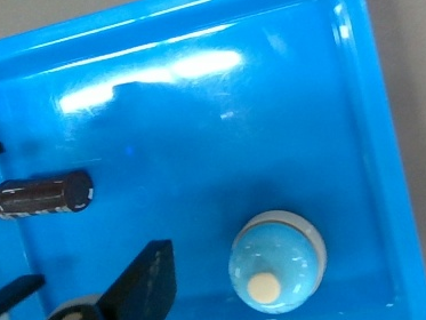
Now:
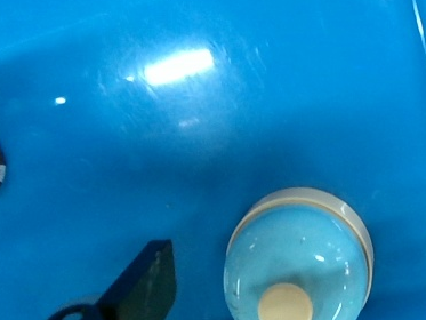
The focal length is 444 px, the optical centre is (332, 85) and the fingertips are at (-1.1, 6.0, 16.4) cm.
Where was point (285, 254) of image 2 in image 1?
[264, 254]
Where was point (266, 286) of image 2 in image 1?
[253, 273]
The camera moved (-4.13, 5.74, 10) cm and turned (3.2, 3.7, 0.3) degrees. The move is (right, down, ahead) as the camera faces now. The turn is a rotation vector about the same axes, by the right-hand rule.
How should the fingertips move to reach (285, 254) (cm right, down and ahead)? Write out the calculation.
Same point in image 1: (264, 254)
Lens distortion: small
With the camera's turn undone = (264, 254) rotated by (-3.2, -3.7, -0.3) degrees = (233, 286)
Parallax in x = 233 - 285 = -52 px
Pixels from centre = 233 - 332 = -99 px
Depth = (focal length * move right - pixels from centre * move ahead) / parallax = (444 * (-4.13) - (-99) * 10) / (-52) = (-1833.72 - (-990)) / (-52) = -843.72 / (-52) = 16.2 cm
Right of the camera = (x - centre x) * depth / focal length = (285 - 332) * 16.2 / 444 = -1.7 cm
Down from the camera = (y - centre y) * depth / focal length = (254 - 85) * 16.2 / 444 = 6.2 cm
Offset = (right, down, depth) - fingertips = (-1.7, 6.2, 16.2) - (-1.1, 6.0, 16.4) = (-0.6, 0.2, -0.2) cm
Would the fingertips close on that exact spot? yes
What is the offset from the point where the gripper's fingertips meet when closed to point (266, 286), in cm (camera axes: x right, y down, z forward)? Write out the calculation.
Same point in image 1: (253, 273)
Lens distortion: small
With the camera's turn undone = (253, 273) rotated by (-3.2, -3.7, -0.3) degrees = (222, 306)
Parallax in x = 222 - 266 = -44 px
Pixels from centre = 222 - 332 = -110 px
Depth = (focal length * move right - pixels from centre * move ahead) / parallax = (444 * (-4.13) - (-110) * 10) / (-44) = (-1833.72 - (-1100)) / (-44) = -733.72 / (-44) = 16.7 cm
Right of the camera = (x - centre x) * depth / focal length = (266 - 332) * 16.7 / 444 = -2.5 cm
Down from the camera = (y - centre y) * depth / focal length = (286 - 85) * 16.7 / 444 = 7.6 cm
Offset = (right, down, depth) - fingertips = (-2.5, 7.6, 16.7) - (-1.1, 6.0, 16.4) = (-1.4, 1.6, 0.3) cm
Would the fingertips close on that exact spot? maybe
